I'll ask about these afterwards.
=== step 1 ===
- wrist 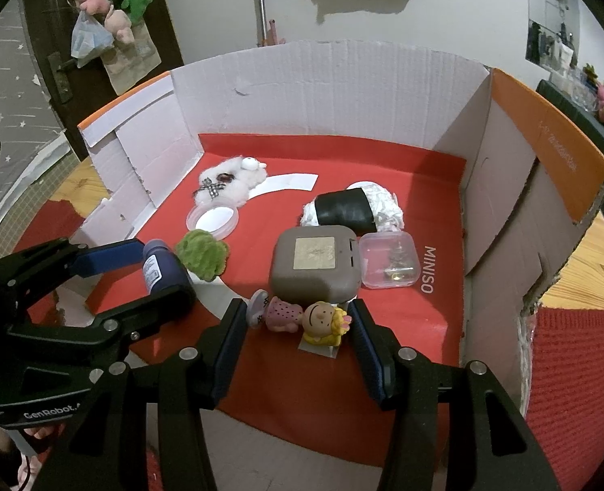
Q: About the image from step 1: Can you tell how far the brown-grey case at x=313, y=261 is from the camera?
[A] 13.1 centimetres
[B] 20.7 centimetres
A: [A]
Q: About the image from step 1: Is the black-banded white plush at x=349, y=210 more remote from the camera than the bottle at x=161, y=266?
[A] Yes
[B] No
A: [A]
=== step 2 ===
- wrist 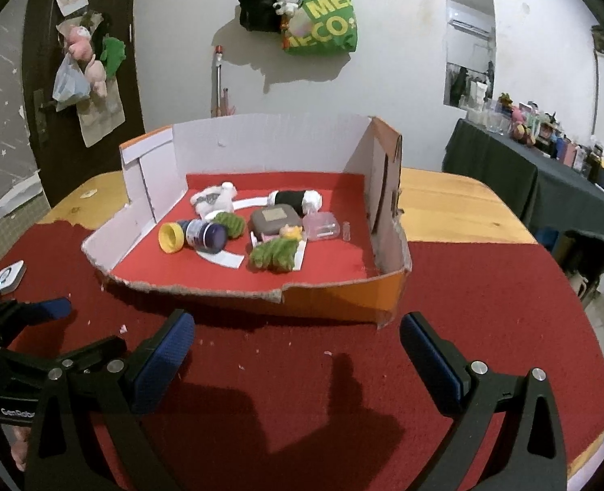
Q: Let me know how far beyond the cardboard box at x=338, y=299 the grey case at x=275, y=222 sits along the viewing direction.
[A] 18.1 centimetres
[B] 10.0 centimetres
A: [B]
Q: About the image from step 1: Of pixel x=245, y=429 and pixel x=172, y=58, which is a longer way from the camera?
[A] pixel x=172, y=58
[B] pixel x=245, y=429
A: [A]
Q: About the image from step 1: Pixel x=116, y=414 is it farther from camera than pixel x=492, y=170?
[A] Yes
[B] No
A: [B]
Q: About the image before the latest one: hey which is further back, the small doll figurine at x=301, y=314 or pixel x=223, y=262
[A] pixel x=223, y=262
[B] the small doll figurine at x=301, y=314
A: [A]
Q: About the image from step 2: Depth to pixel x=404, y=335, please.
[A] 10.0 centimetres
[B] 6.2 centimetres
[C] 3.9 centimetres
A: [A]
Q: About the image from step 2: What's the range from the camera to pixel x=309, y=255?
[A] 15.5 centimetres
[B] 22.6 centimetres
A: [B]
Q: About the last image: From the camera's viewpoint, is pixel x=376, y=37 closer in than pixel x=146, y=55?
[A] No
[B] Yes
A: [B]
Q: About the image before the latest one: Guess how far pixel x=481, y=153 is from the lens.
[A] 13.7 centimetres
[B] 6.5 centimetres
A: [A]
